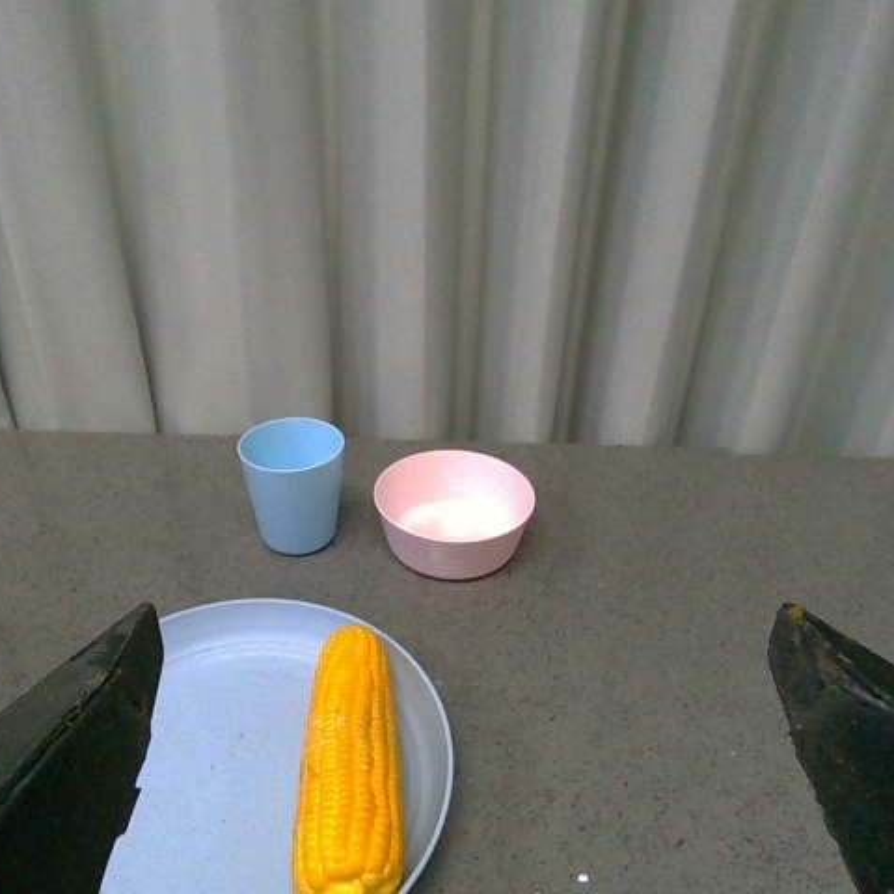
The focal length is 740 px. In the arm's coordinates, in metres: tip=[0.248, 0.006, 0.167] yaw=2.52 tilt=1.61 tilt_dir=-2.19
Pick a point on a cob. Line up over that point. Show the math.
Cob: pixel (349, 827)
Going straight down, the gripper lands: below the picture
Offset right in the picture ≈ -0.030 m
Offset up in the picture ≈ 0.122 m
Picture right, in the arm's axes = (cos(yaw), sin(yaw)) = (cos(2.52), sin(2.52)) = (-0.813, 0.582)
Picture up, in the arm's axes = (-sin(yaw), cos(yaw)) = (-0.582, -0.813)
Move = offset right × picture right + offset up × picture up = -0.030 × (-0.813, 0.582) + 0.122 × (-0.582, -0.813) = (-0.047, -0.117) m
New position = tip + move = (0.248, 0.006) + (-0.047, -0.117) = (0.201, -0.111) m
Length of the move = √((-0.047)² + (-0.117)²) = 0.126 m
Lined up already (within 0.02 m)? 0.126 ≥ 0.02, so no
